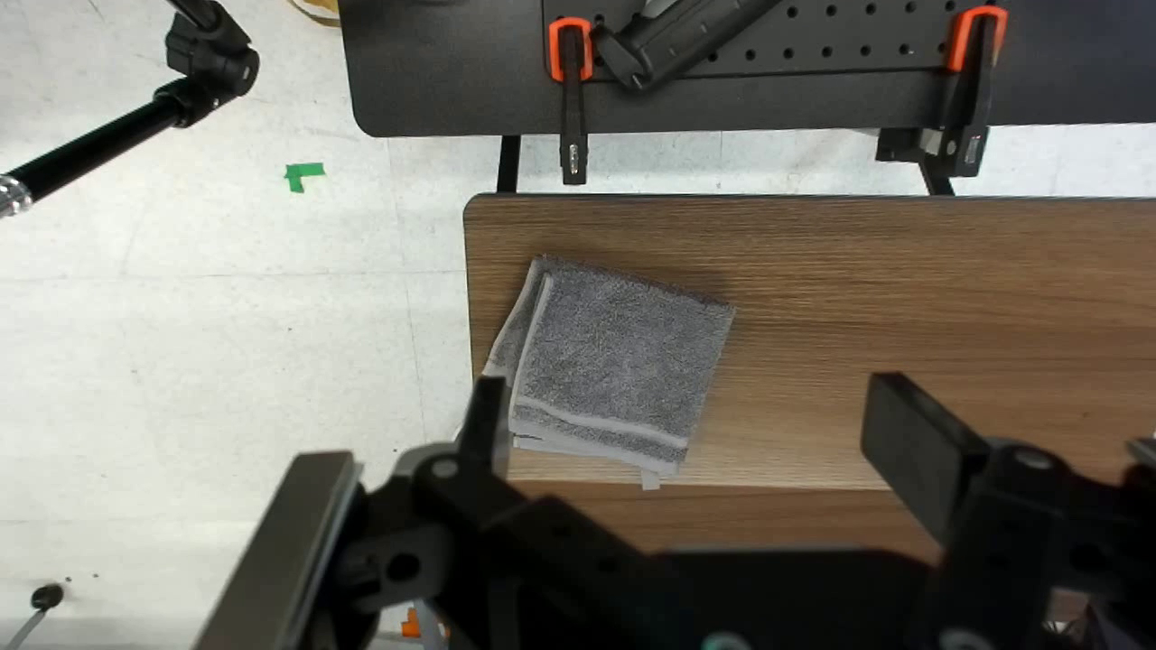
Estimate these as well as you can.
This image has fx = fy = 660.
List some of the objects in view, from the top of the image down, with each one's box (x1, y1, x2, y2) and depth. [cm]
1. black metal stand: [0, 0, 259, 218]; 40.7 cm
2. black orange clamp: [876, 5, 1008, 195]; 44.3 cm
3. black orange clamp: [549, 17, 593, 185]; 44.7 cm
4. green tape: [284, 162, 325, 193]; 126.8 cm
5. gray towel: [484, 256, 734, 476]; 55.7 cm
6. black metal stand: [5, 583, 64, 650]; 167.0 cm

